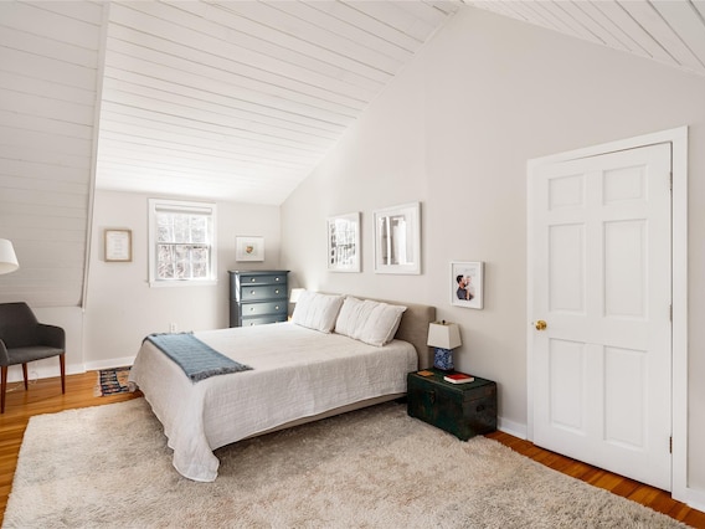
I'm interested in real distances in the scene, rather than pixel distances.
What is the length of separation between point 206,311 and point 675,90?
17.0 feet

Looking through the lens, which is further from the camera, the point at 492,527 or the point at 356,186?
the point at 356,186

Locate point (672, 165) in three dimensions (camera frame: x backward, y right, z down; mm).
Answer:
(-2314, 1727, -535)

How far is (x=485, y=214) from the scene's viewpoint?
324 cm

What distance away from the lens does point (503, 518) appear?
2.06 metres

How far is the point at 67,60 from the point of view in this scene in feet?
8.73

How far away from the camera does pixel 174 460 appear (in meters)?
2.41

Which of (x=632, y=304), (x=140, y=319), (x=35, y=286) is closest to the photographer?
(x=632, y=304)

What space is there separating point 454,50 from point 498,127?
2.71 ft

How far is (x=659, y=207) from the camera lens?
236 centimetres

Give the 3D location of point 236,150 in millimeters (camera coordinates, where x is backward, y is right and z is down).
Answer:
(-4531, -1289, -1259)

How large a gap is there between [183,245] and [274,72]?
2.80m

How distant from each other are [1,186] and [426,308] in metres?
3.68

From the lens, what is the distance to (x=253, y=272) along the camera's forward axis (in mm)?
5375

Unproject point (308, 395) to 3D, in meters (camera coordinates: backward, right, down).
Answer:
(-2.92, -0.32, 0.93)

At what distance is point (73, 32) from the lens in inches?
100

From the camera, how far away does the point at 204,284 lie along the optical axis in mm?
5520

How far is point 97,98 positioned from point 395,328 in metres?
2.94

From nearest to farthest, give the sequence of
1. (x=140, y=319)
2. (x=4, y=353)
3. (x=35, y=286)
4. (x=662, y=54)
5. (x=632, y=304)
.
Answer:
1. (x=662, y=54)
2. (x=632, y=304)
3. (x=4, y=353)
4. (x=35, y=286)
5. (x=140, y=319)

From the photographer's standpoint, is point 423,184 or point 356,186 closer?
point 423,184

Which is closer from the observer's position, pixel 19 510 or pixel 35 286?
pixel 19 510

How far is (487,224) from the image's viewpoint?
3229mm

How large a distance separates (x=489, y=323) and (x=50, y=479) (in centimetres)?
307
